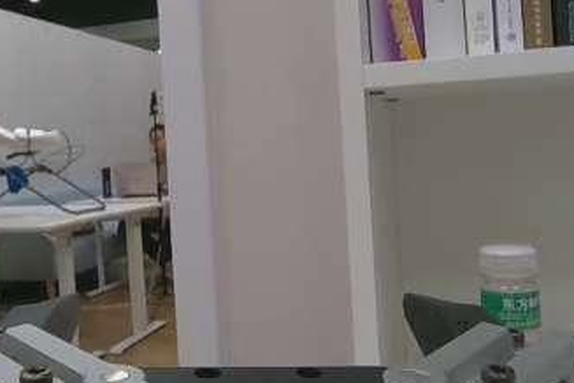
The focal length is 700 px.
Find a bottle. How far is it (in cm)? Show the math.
Position in the image: (508, 266)
Endpoints: (481, 295), (537, 292)
Apparent span = √((537 - 481)² + (295 - 292)²) = 56 px
Real span ≈ 3.8 cm
Distance from the camera = focal length · real span / apparent span = 700 · 3.8 / 56 = 47.5 cm
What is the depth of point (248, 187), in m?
0.79
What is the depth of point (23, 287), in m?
4.50
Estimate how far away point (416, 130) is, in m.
0.72
